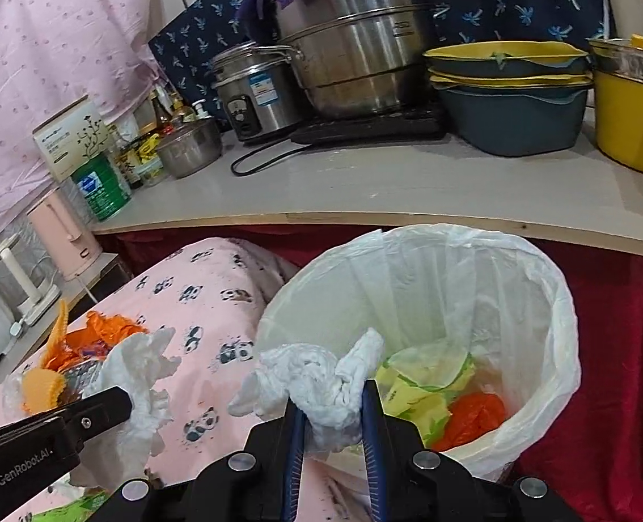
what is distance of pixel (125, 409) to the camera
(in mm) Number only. 149
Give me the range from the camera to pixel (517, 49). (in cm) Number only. 43.0
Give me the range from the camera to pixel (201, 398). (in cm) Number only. 27.5
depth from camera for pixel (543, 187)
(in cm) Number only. 32.1
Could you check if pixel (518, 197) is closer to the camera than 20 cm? no
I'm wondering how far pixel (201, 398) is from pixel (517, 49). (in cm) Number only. 64.8
